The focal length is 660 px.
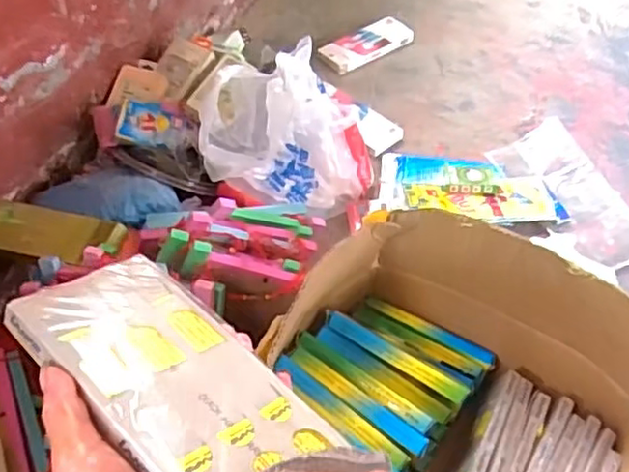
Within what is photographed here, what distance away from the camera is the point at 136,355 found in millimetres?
359

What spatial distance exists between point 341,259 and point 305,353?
0.12 metres

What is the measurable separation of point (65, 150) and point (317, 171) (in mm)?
402

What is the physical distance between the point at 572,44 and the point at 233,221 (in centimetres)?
108.0

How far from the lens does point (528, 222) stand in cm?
109.3

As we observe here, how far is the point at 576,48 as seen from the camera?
4.862ft

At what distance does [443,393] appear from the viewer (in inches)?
29.86

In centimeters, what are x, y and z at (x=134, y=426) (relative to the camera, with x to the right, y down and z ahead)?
(-8.7, 9.2, 32.4)

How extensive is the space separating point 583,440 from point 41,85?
0.86 metres

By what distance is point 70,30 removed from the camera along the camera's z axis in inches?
38.70

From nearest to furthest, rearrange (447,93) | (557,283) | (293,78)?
(557,283) < (293,78) < (447,93)

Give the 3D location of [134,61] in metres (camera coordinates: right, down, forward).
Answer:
(-0.306, -0.298, 1.140)

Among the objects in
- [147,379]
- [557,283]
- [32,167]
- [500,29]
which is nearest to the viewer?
[147,379]

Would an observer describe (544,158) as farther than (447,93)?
No

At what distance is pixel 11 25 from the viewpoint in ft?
2.88

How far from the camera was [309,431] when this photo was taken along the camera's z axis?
34.9 cm

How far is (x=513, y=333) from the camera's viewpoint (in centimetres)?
82.2

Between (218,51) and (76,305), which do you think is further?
(218,51)

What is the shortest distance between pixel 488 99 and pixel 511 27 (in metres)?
0.32

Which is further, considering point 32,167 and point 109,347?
point 32,167

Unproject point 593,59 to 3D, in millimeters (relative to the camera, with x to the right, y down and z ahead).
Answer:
(628, -396, 1460)

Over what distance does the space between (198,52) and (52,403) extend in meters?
0.93

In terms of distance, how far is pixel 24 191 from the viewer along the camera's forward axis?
1001 mm
